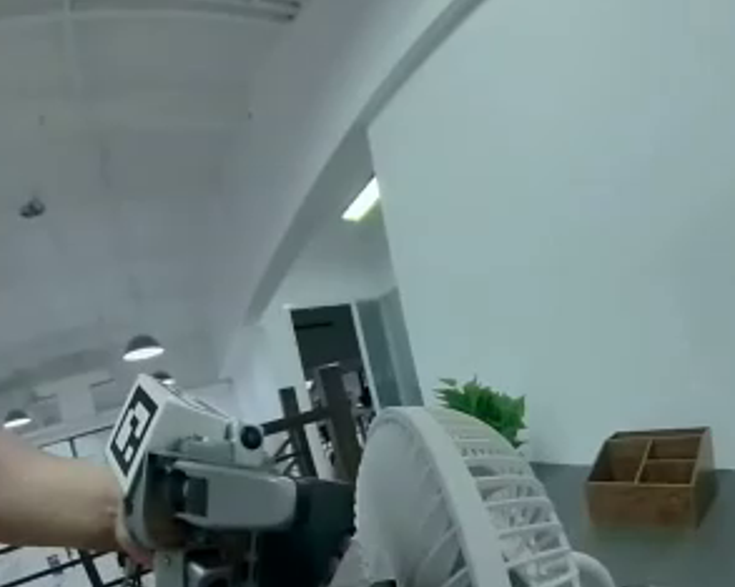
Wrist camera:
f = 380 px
So how far away from us is the spot at (227, 166) in this picture?
A: 13.6 feet
B: 6.2 feet
A
What's the distance from my viewpoint to the spot at (447, 339)?
A: 6.0 feet
B: 4.1 feet
B
Compute the depth of the spot at (179, 407) in camera coordinates.
A: 1.7 feet
B: 0.8 feet
C: 0.4 feet
B
Tell me which of the spot at (676, 475) and the spot at (352, 171) sits nearer to the lens.
A: the spot at (676, 475)
B: the spot at (352, 171)
A
Quick one: the spot at (156, 297) nearer the lens than the spot at (701, 116)?
A: Yes
B: No
B
How much distance lies between the spot at (156, 297) and the spot at (179, 407), point to point?
A: 19.7 feet
B: 10.8 feet
A
Quick check: how far is the spot at (701, 116) from the spot at (352, 171)?
A: 5.5 feet
B: 9.8 feet
A
